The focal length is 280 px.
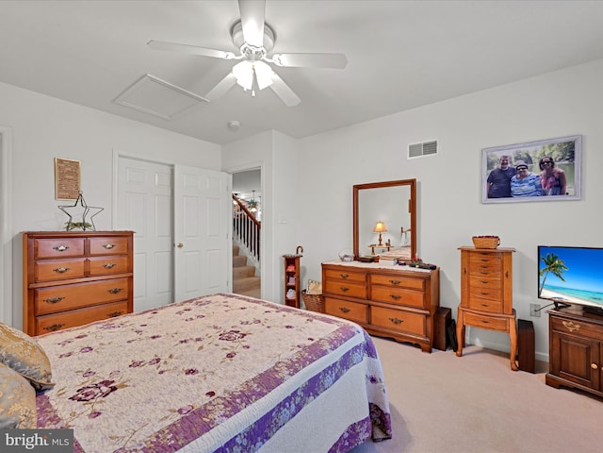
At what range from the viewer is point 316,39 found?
6.57ft

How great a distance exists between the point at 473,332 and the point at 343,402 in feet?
7.24

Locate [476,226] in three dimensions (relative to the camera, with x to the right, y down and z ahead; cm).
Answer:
(178, 0, 285)

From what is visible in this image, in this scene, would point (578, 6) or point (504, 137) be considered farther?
point (504, 137)

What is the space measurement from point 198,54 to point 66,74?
162cm

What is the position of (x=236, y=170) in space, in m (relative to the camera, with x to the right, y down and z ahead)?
(-1.02, -0.87, 4.36)

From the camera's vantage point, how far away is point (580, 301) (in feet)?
6.93

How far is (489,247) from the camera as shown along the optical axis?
255cm

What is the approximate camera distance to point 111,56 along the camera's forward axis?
2.20 meters

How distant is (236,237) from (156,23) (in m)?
4.71

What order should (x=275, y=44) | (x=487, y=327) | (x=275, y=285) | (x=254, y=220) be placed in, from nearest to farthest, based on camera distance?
(x=275, y=44), (x=487, y=327), (x=275, y=285), (x=254, y=220)

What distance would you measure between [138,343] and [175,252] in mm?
2695

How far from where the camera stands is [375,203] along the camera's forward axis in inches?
138

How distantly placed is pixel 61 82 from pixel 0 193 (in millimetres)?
1182

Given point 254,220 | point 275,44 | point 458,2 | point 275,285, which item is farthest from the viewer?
point 254,220

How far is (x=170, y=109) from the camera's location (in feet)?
10.4

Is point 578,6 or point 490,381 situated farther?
point 490,381

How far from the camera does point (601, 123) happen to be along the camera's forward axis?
7.54 feet

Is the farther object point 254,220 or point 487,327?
point 254,220

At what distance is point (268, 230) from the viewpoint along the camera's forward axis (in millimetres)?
3873

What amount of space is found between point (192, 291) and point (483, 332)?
3.60m

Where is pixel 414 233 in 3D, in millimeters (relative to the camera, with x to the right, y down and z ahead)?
(1287, 81, 3201)

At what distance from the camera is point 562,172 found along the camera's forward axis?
2.44 metres
